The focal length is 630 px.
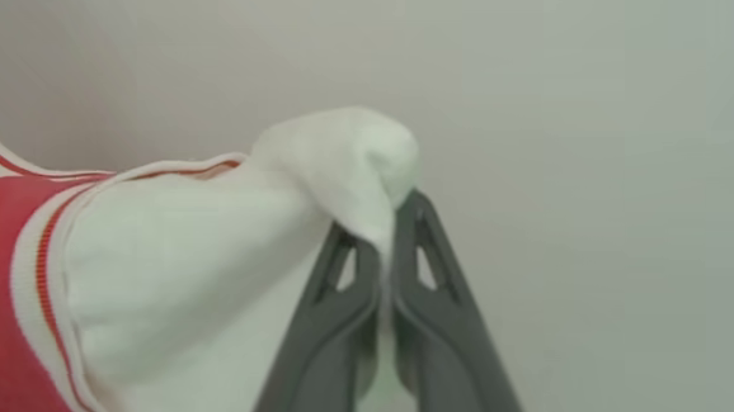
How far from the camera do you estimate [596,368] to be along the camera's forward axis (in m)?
0.312

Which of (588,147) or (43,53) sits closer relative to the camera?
(588,147)

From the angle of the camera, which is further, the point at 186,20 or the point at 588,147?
the point at 186,20

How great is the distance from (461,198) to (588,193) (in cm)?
5.6

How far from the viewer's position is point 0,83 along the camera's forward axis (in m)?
0.335

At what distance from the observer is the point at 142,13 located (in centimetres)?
28.4

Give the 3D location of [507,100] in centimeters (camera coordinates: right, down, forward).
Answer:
(5.8, -4.4, 25.2)

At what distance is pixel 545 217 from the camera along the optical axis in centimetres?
27.6

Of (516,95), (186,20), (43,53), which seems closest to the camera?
(516,95)

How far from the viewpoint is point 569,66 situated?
237 mm

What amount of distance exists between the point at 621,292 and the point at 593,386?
0.064 meters

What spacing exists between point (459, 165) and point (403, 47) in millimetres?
58

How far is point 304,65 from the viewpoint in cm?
27.2

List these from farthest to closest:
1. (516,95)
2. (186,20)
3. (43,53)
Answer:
(43,53)
(186,20)
(516,95)

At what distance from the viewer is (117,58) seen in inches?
11.88

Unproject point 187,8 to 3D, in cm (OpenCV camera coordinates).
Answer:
(-8.1, -9.0, 27.5)

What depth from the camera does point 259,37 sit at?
272 mm

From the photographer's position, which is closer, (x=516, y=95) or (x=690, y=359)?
(x=516, y=95)

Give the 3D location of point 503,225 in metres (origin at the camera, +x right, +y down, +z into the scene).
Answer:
(0.063, 0.008, 0.285)

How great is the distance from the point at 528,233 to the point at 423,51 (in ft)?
0.318

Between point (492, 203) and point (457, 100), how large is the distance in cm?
5.2

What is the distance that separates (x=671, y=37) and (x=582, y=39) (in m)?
0.031

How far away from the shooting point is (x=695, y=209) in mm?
252
